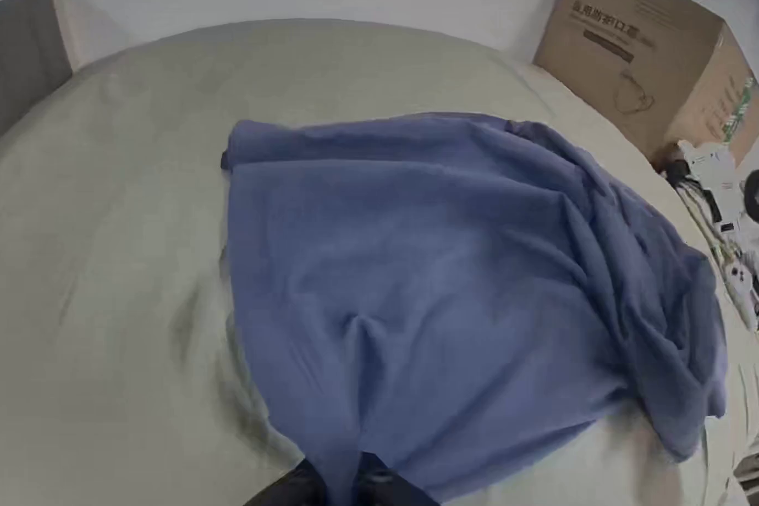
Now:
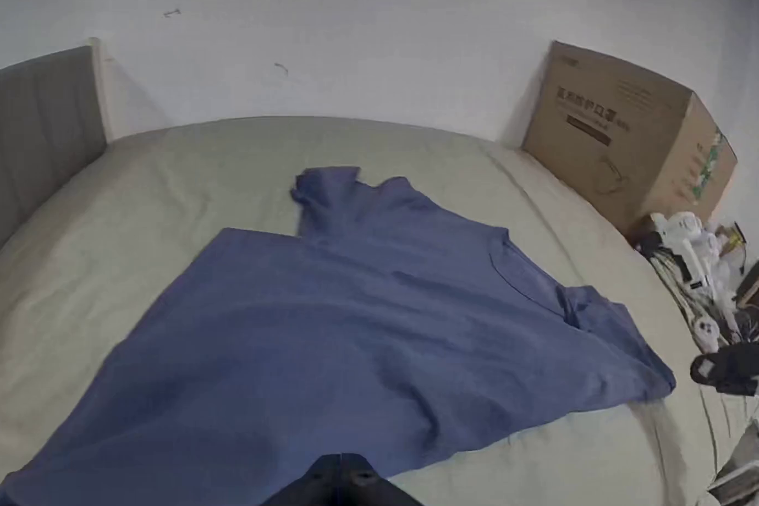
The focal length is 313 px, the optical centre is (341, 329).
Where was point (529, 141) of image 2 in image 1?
[542, 53]
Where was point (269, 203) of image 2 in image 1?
[207, 83]
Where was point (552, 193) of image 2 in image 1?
[566, 100]
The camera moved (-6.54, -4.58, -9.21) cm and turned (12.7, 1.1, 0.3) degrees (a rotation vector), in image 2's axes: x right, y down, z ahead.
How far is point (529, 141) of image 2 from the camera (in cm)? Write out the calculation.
Same point in image 1: (542, 53)
Lens distortion: too large to triangulate
Depth by eye ≈ 93.2 cm
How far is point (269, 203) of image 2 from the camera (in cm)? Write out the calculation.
Same point in image 1: (207, 83)
Lens distortion: too large to triangulate
Depth by eye ≈ 42.8 cm
